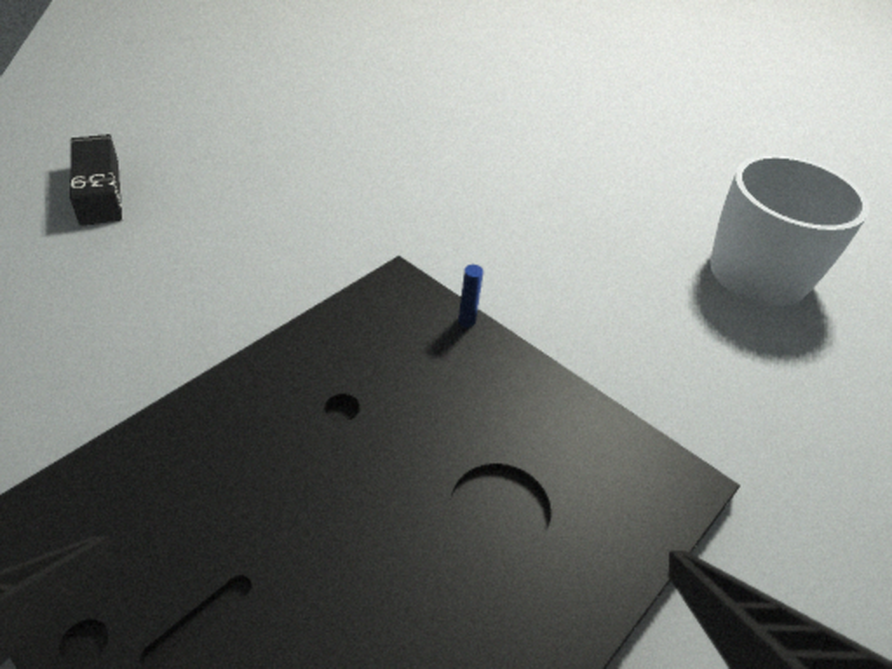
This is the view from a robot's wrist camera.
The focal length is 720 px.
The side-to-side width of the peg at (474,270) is 0.7 cm.
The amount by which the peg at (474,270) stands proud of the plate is 2.7 cm.
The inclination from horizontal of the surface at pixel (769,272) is 83 degrees.
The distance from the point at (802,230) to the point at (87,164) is 32.2 cm.
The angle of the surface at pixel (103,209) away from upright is 0 degrees.
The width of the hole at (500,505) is 3.4 cm.
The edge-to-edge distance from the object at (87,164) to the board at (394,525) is 11.1 cm.
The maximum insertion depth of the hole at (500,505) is 0.4 cm.
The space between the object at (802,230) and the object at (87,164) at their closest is 27.8 cm.
